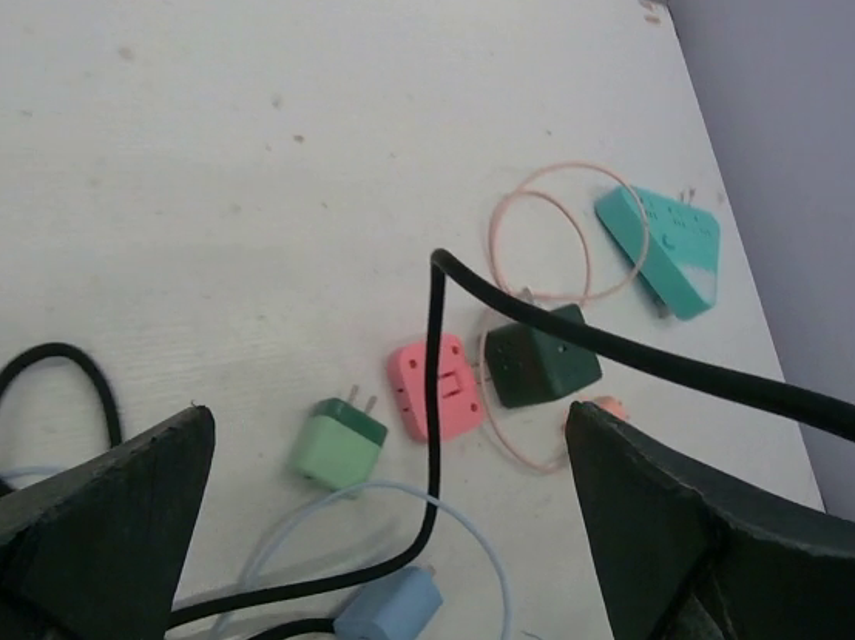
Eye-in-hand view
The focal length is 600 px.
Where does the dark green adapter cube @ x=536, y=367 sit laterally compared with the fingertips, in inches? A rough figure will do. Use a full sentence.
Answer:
Compared with the fingertips, the dark green adapter cube @ x=536, y=367 sits off to the side by 3 in to the right.
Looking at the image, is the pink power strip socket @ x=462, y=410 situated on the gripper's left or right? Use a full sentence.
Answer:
The lateral correction needed for the pink power strip socket @ x=462, y=410 is to the right.
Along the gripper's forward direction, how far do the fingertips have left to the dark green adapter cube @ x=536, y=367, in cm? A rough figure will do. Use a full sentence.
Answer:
In the gripper's forward direction, the gap from the tips to the dark green adapter cube @ x=536, y=367 measures 16 cm.
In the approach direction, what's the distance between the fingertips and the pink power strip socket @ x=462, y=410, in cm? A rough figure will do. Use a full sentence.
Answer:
Along where the gripper points, the separation between its tips and the pink power strip socket @ x=462, y=410 is 13 cm.
